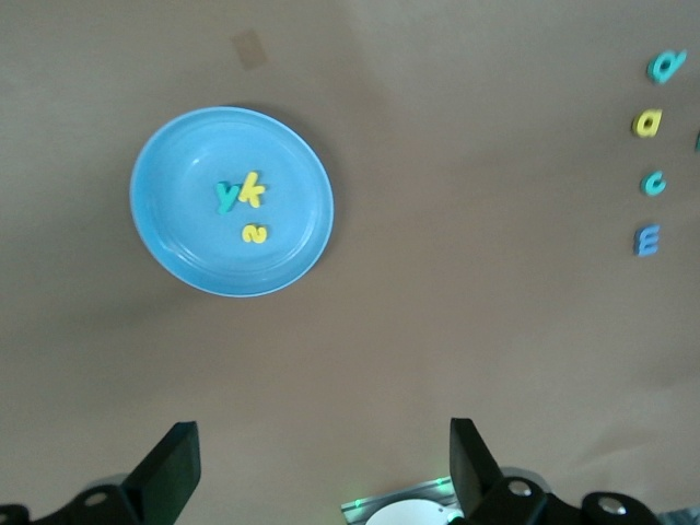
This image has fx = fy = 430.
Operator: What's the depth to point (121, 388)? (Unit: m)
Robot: Maybe 0.530 m.
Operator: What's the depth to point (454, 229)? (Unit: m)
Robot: Maybe 0.485 m.
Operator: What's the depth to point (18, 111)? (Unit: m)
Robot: Maybe 0.389 m.
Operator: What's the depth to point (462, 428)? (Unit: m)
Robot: Maybe 0.138 m.
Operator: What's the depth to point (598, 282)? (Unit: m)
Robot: Maybe 0.538 m.
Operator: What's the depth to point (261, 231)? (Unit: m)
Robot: Maybe 0.451 m.
